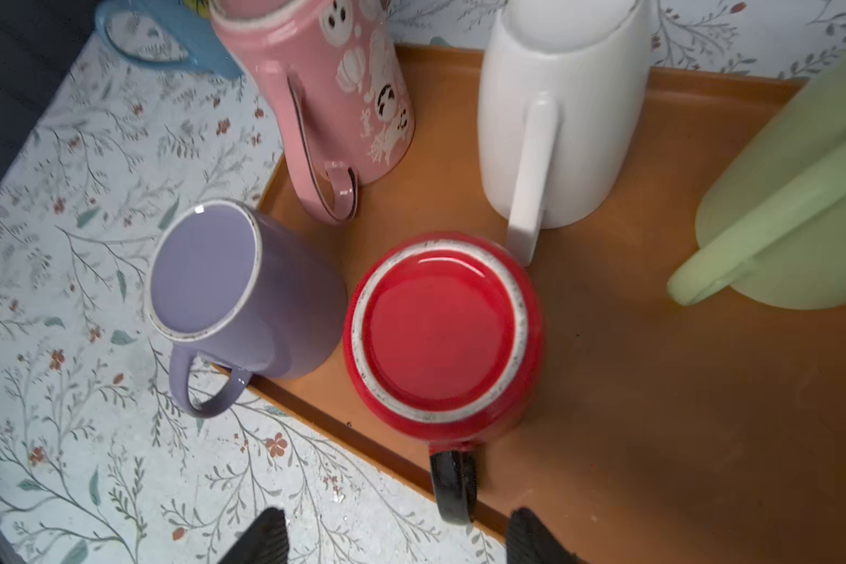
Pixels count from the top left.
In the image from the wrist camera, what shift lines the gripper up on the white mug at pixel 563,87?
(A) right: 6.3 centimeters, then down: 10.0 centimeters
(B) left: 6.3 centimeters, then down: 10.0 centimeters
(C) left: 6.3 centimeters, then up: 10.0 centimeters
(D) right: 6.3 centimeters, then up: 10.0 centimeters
(D) right: 6.3 centimeters, then up: 10.0 centimeters
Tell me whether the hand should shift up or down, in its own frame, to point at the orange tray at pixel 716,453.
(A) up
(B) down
(B) down
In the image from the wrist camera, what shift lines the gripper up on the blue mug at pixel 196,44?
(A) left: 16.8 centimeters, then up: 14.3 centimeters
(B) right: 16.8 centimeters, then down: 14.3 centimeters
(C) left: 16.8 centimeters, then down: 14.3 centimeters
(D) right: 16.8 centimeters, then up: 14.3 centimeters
(A) left: 16.8 centimeters, then up: 14.3 centimeters
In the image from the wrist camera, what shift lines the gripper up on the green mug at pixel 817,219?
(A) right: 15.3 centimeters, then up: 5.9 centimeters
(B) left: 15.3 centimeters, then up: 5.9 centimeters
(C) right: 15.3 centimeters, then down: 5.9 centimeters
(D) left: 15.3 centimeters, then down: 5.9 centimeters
(A) right: 15.3 centimeters, then up: 5.9 centimeters
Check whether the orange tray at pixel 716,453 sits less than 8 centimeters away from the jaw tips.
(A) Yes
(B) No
(B) No
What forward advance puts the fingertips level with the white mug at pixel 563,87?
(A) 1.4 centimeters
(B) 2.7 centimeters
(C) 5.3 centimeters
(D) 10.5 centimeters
(D) 10.5 centimeters
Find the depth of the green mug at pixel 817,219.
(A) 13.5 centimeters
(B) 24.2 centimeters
(A) 13.5 centimeters
